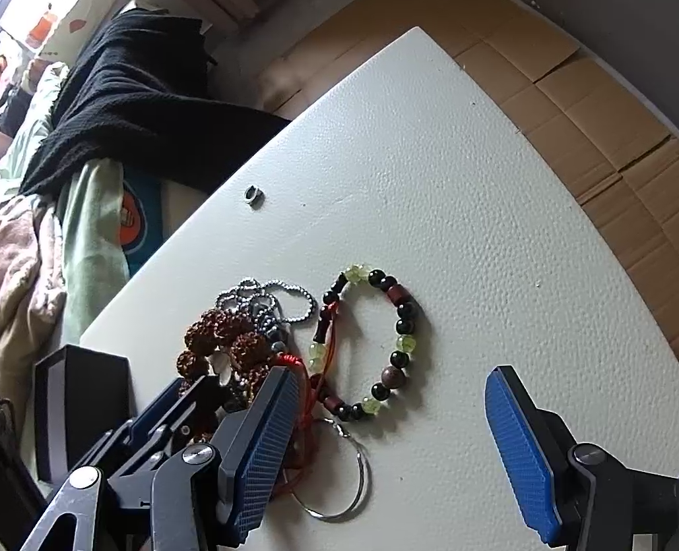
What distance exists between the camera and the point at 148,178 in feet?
2.282

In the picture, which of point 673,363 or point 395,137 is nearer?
point 673,363

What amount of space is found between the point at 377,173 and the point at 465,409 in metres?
0.123

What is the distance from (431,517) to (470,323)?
0.273ft

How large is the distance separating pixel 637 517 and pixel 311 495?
6.22 inches

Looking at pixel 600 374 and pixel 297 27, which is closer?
pixel 600 374

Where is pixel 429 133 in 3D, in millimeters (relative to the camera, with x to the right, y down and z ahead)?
(44, -71, 190)

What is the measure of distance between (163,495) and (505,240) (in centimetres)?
14.7

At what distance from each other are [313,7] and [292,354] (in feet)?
4.332

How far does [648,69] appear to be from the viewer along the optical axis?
1.437ft

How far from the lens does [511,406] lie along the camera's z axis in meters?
0.085

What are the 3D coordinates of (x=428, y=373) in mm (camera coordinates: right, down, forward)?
(36, 40, 161)

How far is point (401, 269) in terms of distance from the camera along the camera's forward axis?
0.594ft

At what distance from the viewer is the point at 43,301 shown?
0.438 m

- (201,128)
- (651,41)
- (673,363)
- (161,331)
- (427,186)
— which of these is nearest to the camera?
(673,363)

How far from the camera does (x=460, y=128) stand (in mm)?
180

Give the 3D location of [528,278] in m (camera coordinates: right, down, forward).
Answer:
(0.073, 0.001, 0.145)

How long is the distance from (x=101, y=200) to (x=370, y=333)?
55.4cm

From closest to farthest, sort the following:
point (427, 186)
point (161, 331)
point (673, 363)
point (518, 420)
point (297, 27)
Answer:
point (518, 420) < point (673, 363) < point (427, 186) < point (161, 331) < point (297, 27)

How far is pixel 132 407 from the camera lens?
0.288 metres

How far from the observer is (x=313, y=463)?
18.2 centimetres

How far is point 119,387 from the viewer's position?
291 mm
